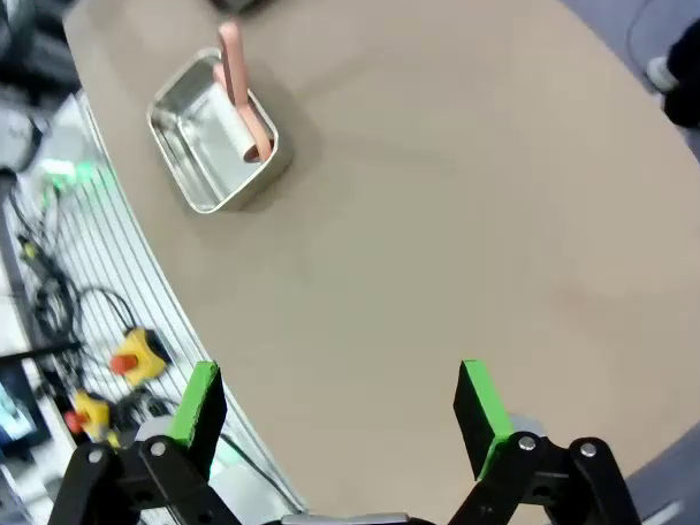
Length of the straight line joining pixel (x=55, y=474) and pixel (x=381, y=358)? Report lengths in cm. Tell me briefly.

Around 93.7 cm.

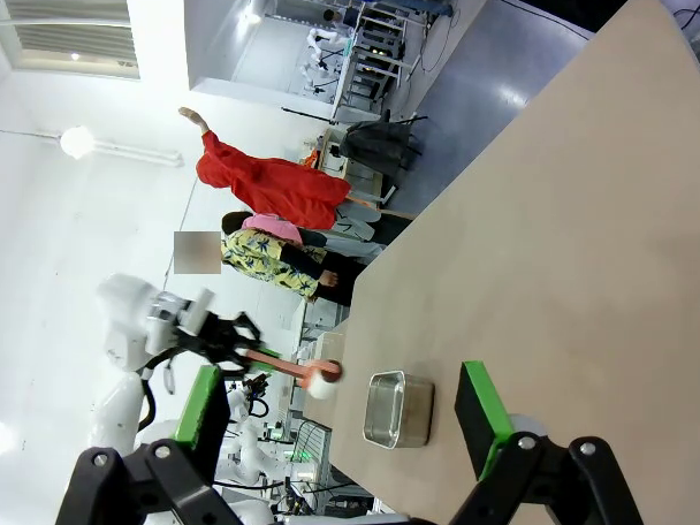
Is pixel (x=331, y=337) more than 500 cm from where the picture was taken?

no

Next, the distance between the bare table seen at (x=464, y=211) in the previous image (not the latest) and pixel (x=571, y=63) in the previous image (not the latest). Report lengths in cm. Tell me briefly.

Somewhere around 20.8 cm.

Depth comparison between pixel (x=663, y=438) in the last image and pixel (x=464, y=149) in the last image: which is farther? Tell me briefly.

My answer is pixel (x=464, y=149) in the last image.

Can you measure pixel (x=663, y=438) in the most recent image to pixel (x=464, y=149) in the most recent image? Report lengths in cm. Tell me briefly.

About 266.4 cm.

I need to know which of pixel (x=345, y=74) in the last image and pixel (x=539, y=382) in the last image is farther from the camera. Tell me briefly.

Pixel (x=345, y=74) in the last image is deeper.

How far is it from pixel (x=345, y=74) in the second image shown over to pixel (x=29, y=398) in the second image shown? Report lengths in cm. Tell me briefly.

My estimate is 495.2 cm.

